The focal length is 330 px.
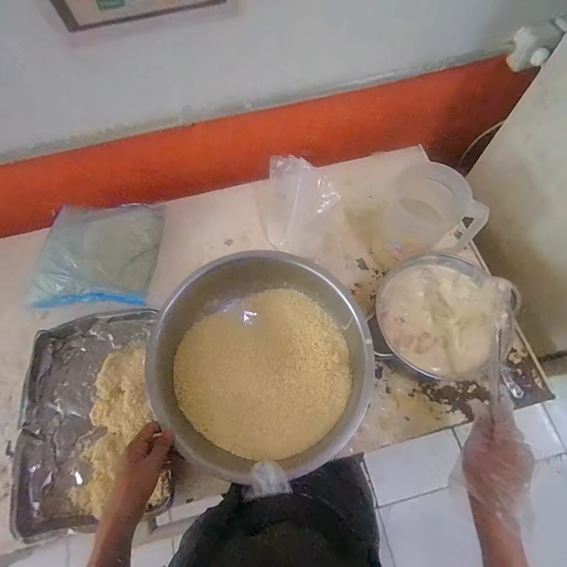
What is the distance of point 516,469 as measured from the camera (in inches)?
16.67

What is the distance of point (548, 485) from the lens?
132.5 cm

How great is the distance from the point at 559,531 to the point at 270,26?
1938 millimetres

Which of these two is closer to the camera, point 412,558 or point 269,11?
point 269,11

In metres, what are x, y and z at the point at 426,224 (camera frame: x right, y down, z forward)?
(0.275, -0.113, 0.634)

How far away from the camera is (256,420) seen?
0.596 meters

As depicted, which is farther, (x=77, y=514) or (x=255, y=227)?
(x=255, y=227)

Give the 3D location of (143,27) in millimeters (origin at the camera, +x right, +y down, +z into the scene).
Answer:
(-245, -448, 577)

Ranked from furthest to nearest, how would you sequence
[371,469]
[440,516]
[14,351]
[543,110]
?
1. [371,469]
2. [440,516]
3. [14,351]
4. [543,110]

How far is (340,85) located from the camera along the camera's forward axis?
2.493 ft

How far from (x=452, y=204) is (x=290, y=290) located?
34.7 centimetres

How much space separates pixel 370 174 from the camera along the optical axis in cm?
87.4

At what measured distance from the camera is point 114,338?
713 mm

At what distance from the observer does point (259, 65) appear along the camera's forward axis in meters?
0.697

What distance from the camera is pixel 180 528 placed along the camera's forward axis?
0.635 meters

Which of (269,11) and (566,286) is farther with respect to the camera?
(566,286)

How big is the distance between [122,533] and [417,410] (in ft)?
1.741

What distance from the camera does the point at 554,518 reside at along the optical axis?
51.13 inches

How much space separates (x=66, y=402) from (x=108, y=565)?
0.366m

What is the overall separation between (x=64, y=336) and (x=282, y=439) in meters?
0.521

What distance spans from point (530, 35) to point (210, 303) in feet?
3.088

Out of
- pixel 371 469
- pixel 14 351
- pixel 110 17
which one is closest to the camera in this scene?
pixel 110 17

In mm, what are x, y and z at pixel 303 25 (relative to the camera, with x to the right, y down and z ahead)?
(39, -500, 640)
